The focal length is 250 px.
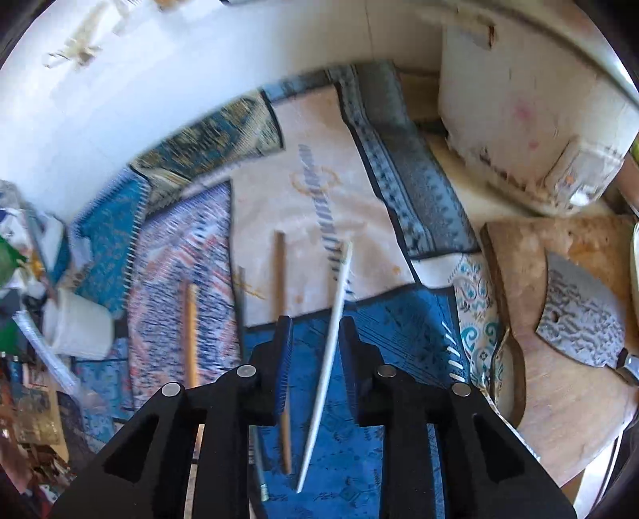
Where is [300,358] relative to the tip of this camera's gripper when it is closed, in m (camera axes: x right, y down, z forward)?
(-0.011, 0.043, 0.068)

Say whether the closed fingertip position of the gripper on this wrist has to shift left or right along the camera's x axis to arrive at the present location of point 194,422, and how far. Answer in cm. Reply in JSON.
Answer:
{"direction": "left", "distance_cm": 3.6}

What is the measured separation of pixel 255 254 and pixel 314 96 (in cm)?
22.3

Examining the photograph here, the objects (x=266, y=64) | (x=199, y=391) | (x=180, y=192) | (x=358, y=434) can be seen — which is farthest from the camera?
(x=180, y=192)

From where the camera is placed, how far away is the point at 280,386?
0.072 m

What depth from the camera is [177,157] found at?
0.316 meters

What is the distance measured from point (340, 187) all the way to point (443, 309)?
159 mm

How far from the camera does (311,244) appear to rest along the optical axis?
0.235 m

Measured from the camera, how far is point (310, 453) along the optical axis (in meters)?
0.163

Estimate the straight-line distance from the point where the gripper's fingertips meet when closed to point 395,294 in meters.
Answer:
0.093

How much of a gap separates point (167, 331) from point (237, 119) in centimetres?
28.5

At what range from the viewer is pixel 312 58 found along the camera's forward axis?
0.763 ft

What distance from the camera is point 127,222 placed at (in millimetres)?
329

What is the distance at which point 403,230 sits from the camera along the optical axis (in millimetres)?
215

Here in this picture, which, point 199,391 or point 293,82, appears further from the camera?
point 293,82

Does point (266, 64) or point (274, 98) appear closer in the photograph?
point (266, 64)

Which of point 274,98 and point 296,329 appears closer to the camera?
point 296,329

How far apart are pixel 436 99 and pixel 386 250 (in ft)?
0.785

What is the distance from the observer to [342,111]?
0.272 m

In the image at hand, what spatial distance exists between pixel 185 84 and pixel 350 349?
351 mm

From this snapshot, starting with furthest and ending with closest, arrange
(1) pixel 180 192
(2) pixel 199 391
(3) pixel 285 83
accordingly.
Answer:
1. (1) pixel 180 192
2. (3) pixel 285 83
3. (2) pixel 199 391

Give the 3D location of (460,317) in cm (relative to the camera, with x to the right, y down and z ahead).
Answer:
(12.6, 4.6, 18.0)

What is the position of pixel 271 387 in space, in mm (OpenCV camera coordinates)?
(-13, 38, 69)

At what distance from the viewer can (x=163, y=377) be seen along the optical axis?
214 mm

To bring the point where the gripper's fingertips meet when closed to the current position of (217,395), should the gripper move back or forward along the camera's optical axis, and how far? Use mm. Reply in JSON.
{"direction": "back", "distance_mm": 68}

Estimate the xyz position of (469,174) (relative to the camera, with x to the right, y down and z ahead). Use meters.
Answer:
(0.180, -0.102, 0.228)

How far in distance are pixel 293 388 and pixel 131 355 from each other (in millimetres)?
216
